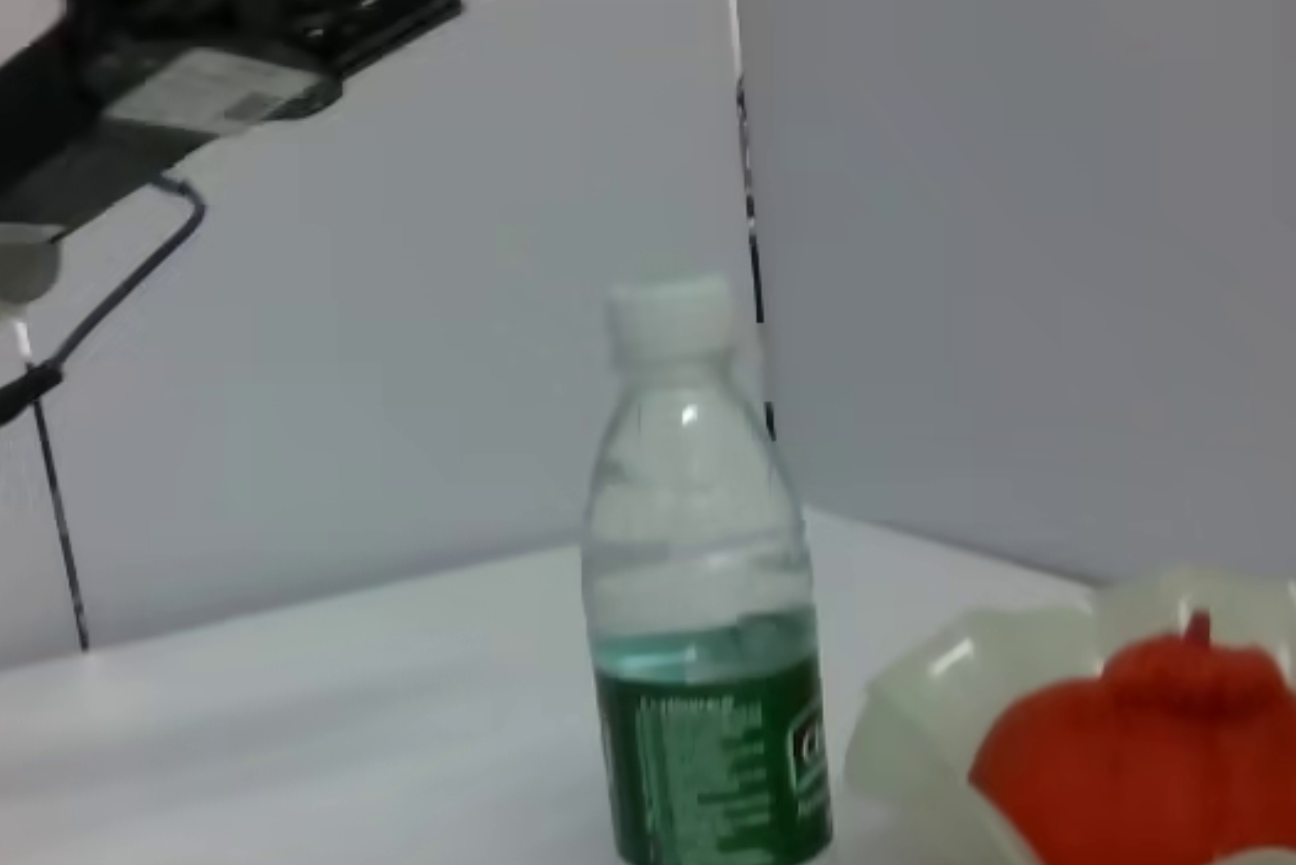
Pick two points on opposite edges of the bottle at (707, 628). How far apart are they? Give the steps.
True size: about 5.6 cm
Endpoints: (590, 639), (814, 619)
Size in pixels = sqrt((814 - 590)^2 + (639 - 619)^2) = 225 px
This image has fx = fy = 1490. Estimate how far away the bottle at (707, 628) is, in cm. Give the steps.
Depth = focal length * true size / size in pixels = 1490 * 5.6 / 225 = 37.1 cm
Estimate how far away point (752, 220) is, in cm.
84.7
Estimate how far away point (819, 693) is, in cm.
38.0
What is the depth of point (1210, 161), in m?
0.56
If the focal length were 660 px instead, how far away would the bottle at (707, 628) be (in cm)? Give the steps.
Depth = focal length * true size / size in pixels = 660 * 5.6 / 225 = 16.4 cm
